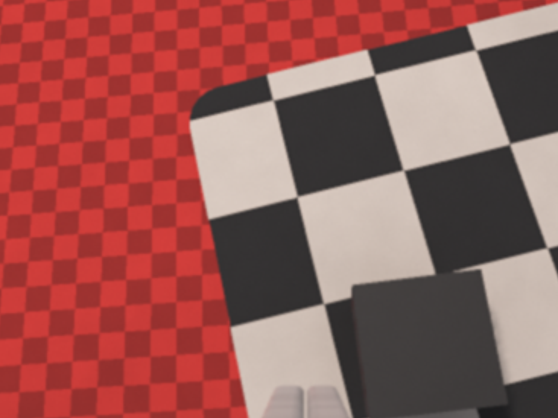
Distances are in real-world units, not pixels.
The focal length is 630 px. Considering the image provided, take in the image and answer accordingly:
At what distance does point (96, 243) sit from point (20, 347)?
5.1 centimetres

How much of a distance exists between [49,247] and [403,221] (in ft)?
0.491

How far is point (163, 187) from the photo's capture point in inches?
10.77

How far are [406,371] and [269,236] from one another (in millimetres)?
87

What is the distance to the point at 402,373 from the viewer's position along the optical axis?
0.657ft

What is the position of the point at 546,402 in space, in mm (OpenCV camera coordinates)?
(101, 73, 233)

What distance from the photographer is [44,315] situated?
263 millimetres

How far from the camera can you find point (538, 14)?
278 millimetres

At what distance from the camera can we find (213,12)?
295mm

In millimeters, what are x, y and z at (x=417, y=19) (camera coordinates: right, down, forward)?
(63, -86, 284)

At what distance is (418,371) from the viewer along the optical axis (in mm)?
200

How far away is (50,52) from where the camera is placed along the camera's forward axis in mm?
298

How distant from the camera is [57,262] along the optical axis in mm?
269
